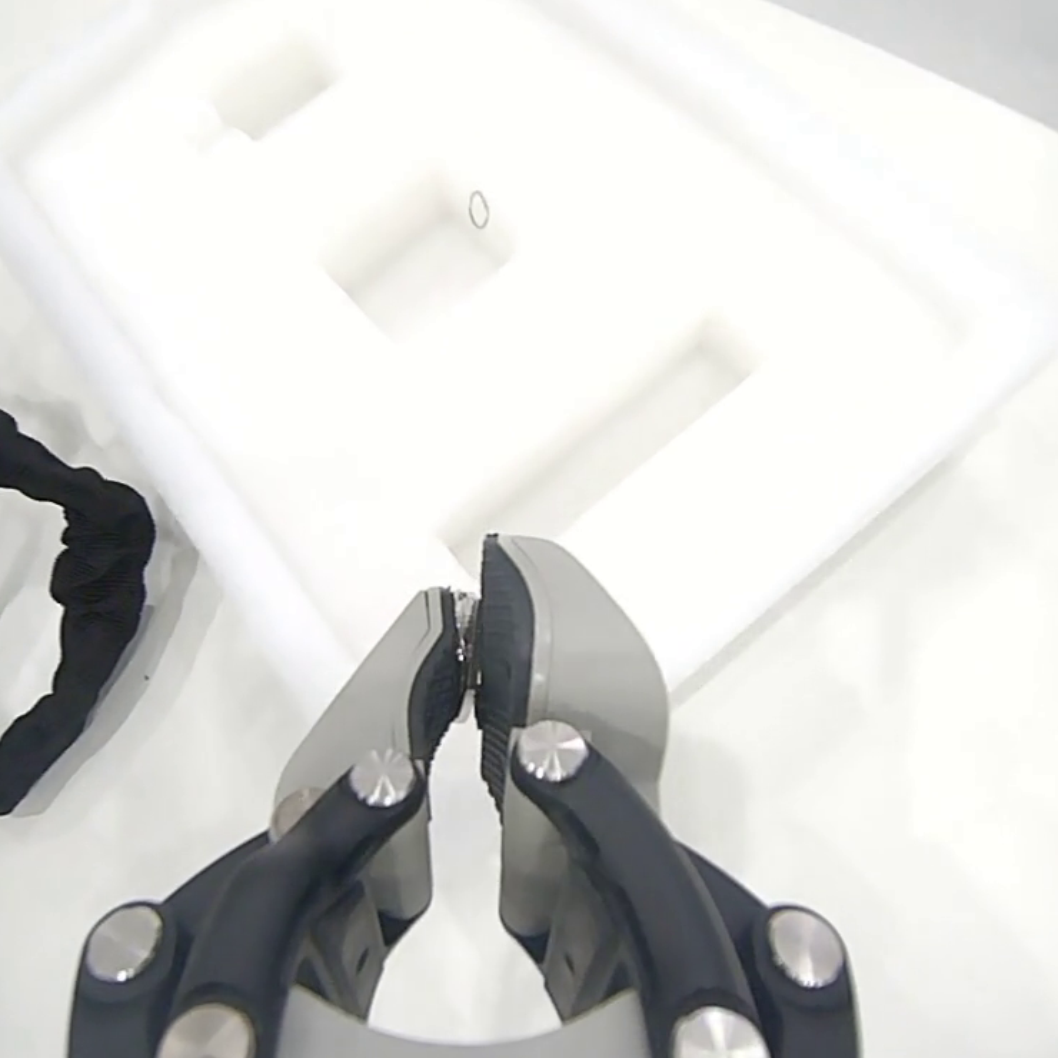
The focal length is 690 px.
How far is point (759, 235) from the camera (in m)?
0.19
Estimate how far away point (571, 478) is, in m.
0.21
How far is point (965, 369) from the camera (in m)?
0.17
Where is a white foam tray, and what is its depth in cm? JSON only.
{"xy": [406, 235], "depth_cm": 24.5}
